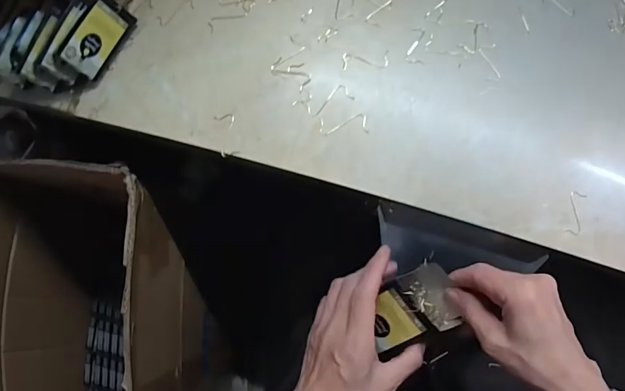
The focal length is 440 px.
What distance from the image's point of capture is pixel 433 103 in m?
0.350

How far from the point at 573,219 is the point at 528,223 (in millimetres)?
43

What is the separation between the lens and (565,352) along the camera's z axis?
24.2 cm

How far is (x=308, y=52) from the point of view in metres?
0.372

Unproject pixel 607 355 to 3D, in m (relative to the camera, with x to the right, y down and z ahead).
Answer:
(0.859, 0.469, 1.004)

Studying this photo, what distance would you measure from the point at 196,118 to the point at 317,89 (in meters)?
0.108

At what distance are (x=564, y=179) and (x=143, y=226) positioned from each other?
0.407m

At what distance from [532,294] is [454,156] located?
0.433ft

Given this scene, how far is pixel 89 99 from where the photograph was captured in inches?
15.33

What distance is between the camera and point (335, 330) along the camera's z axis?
321 millimetres

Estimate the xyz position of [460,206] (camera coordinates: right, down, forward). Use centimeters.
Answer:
(11.6, 0.8, 33.0)

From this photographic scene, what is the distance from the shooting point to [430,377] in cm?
50.2

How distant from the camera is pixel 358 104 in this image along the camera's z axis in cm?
35.5

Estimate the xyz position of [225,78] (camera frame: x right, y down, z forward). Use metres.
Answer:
(-0.081, -0.104, 0.377)

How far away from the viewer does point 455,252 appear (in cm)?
35.6

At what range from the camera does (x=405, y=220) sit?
0.360m
